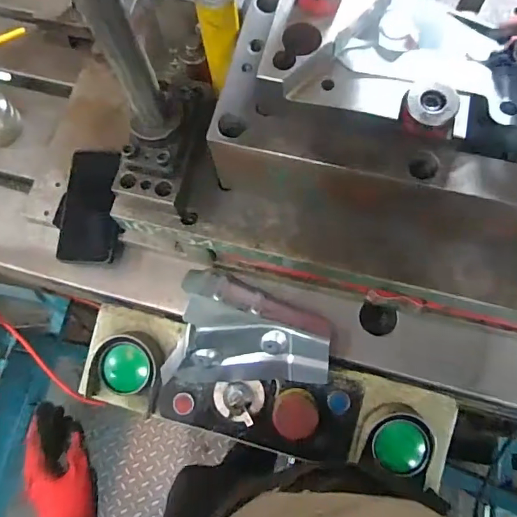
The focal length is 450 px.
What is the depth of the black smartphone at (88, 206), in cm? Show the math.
Opposite edges: (96, 151), (86, 263)
True size parallel to the image plane ≈ 15.8 cm
Size in the image = √((96 − 86)² + (263 − 151)²) = 112 px
Distance from the camera = focal length × true size ÷ size in the image = 450 × 15.8 ÷ 112 = 63.5 cm
